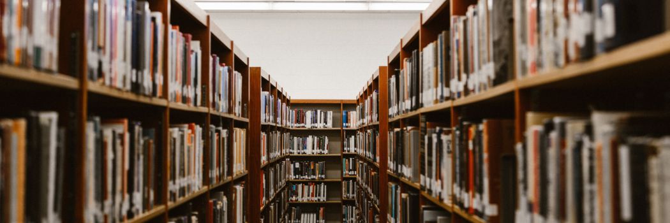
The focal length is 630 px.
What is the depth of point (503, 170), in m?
2.152
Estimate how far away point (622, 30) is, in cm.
150.9
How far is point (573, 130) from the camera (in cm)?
164.6
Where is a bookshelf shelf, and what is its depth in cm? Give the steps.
Pixel: (124, 95)
Opposite edges: (88, 86), (166, 104)
Apparent span = sqrt((166 - 88)^2 + (104 - 86)^2) = 80 px
Actual span: about 28.0 cm
Depth = focal length * actual span / apparent span = 630 * 28.0 / 80 = 220.5 cm
